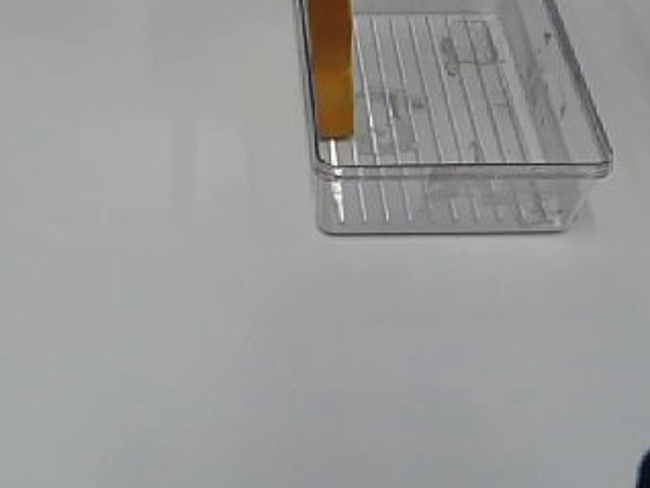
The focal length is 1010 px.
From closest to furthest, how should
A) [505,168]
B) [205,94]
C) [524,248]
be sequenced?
1. [505,168]
2. [524,248]
3. [205,94]

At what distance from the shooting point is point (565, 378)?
435mm

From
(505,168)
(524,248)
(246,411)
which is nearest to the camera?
(246,411)

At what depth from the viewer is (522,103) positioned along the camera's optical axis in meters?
0.552

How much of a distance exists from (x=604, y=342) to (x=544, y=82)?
0.485 feet

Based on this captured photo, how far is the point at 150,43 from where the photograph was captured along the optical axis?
0.567m

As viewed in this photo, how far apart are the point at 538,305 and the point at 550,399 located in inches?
1.98

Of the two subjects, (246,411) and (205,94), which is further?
(205,94)

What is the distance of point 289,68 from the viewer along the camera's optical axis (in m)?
0.561

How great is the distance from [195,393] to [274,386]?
3.3cm

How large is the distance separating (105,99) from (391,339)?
0.210 m

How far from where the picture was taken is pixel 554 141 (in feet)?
1.682

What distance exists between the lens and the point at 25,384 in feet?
1.346

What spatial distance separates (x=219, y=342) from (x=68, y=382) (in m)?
0.067

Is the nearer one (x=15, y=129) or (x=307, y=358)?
(x=307, y=358)

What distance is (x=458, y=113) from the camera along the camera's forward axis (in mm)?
546

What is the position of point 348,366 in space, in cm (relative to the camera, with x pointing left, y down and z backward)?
(-1.0, 5.2, -43.0)

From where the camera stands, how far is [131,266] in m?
0.457

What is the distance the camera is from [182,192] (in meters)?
0.491

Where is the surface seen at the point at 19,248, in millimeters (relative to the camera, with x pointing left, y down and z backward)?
(142, 2, -459)

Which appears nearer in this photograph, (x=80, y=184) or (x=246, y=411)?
(x=246, y=411)

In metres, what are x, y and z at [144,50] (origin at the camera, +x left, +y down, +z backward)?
(0.102, -0.109, -0.564)

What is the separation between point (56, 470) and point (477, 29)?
1.165 ft
